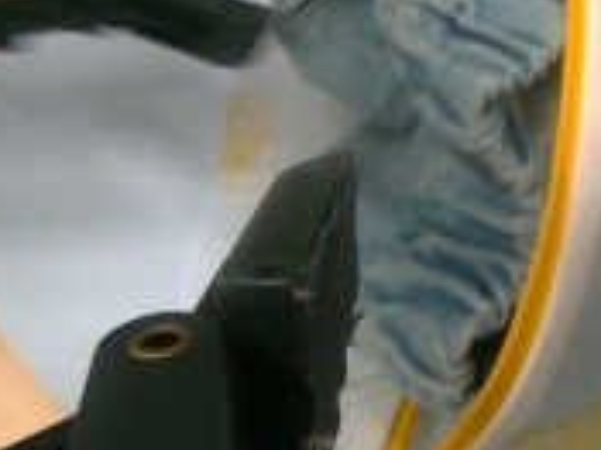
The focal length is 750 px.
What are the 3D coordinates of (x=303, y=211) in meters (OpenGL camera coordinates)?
(0.001, 0.002, -0.087)

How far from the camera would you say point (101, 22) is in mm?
195

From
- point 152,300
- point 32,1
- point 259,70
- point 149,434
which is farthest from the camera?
point 259,70

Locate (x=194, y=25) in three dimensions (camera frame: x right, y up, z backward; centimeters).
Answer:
(-2.7, 5.3, -20.3)

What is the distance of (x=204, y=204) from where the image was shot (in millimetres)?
306

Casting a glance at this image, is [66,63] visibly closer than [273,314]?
No

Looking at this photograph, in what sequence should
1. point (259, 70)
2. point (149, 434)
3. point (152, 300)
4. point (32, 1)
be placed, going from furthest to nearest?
point (259, 70), point (152, 300), point (32, 1), point (149, 434)

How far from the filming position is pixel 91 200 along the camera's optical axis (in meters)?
0.32

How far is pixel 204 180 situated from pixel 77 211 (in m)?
0.05

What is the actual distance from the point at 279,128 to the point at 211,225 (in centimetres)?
5.0

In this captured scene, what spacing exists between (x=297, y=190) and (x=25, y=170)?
0.26 metres

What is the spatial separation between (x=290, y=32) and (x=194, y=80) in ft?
0.46

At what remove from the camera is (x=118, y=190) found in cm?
31.6

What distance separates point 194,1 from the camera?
7.79 inches

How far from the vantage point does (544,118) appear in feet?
0.53

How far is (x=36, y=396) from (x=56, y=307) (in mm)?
33

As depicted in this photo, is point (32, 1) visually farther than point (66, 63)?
No

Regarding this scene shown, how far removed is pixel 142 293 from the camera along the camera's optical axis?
291 mm

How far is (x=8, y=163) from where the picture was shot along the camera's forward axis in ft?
1.09

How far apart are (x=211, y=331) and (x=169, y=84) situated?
0.930 feet

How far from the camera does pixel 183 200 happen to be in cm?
30.9

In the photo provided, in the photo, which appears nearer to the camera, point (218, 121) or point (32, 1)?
point (32, 1)

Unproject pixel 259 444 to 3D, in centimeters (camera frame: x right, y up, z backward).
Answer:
(-0.4, -2.2, -7.9)
